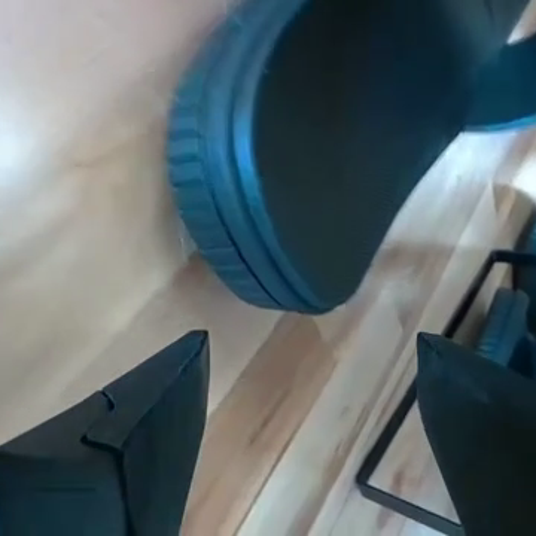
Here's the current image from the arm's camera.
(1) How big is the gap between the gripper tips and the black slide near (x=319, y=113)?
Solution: Roughly 0.063 m
